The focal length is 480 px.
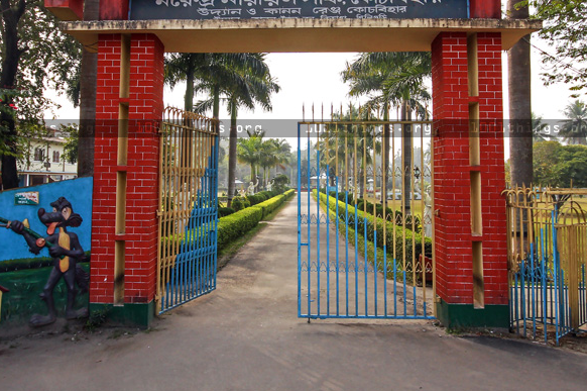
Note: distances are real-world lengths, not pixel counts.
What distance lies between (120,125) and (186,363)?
296 centimetres

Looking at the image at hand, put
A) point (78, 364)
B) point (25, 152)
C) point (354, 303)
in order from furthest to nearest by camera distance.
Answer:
point (25, 152) > point (354, 303) > point (78, 364)

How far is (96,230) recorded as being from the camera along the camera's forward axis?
19.7 ft

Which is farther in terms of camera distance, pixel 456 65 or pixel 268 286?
pixel 268 286

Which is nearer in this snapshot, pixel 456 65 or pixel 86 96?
pixel 456 65

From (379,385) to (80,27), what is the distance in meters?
5.33

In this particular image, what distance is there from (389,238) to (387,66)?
25.2ft

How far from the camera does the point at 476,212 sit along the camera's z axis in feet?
19.7

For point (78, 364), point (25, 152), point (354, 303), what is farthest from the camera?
point (25, 152)

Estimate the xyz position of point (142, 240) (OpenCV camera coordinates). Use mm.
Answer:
(-1903, 549, 6023)

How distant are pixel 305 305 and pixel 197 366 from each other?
2.69m

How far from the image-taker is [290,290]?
8.60 metres

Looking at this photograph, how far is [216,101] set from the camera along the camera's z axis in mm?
22960

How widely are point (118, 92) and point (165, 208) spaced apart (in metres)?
1.67

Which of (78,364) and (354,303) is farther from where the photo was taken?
(354,303)

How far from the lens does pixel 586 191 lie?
5295 millimetres

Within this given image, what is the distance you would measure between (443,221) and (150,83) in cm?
410

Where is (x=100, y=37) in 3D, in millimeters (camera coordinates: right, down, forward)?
(-2535, -2066, 5955)

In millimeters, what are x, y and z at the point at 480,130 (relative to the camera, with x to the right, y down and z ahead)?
(2300, -818, 5932)

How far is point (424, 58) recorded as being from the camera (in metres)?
15.3

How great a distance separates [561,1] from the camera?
26.9ft

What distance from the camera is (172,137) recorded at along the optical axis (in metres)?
6.57

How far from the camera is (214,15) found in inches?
237
